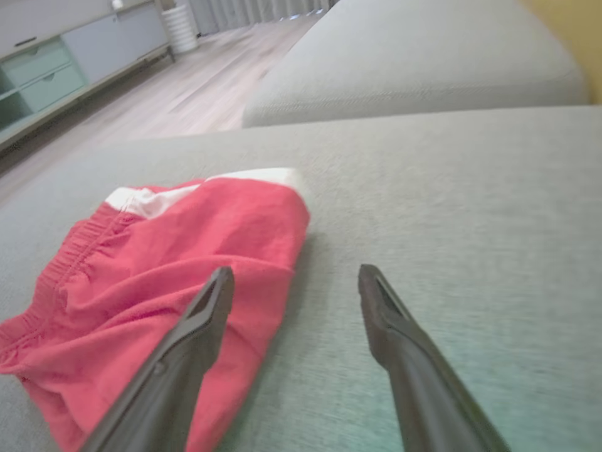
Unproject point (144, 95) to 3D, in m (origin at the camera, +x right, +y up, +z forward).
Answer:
(-1.113, 0.929, 2.218)

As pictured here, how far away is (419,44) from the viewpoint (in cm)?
53.7

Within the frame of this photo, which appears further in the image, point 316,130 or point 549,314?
point 316,130

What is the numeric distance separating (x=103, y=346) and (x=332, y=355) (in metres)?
0.11

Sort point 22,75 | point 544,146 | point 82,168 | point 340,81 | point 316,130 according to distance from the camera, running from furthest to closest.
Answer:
point 22,75 → point 340,81 → point 82,168 → point 316,130 → point 544,146

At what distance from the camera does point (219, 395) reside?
4.89 inches

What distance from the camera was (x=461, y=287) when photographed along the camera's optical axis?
6.12 inches

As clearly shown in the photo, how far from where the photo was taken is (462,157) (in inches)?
9.49

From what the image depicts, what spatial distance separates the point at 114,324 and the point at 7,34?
2.77m

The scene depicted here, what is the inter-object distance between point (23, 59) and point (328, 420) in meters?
2.46

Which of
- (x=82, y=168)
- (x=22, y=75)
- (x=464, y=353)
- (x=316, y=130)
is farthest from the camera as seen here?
(x=22, y=75)

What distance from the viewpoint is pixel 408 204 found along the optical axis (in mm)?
210

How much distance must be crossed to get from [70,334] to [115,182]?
240 millimetres

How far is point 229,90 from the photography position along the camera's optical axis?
1.85 meters

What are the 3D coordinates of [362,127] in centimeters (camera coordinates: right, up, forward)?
(6.2, 10.0, 32.7)

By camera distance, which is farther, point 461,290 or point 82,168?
point 82,168

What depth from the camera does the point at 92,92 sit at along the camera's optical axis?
246.6 cm

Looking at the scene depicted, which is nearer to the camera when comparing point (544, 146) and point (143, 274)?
point (143, 274)

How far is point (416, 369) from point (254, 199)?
11.6cm

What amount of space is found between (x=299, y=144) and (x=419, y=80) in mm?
275

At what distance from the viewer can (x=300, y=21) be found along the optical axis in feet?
10.02

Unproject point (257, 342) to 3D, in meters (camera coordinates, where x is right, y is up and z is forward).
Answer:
(-0.020, -0.054, 0.139)

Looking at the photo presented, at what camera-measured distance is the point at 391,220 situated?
0.662 feet
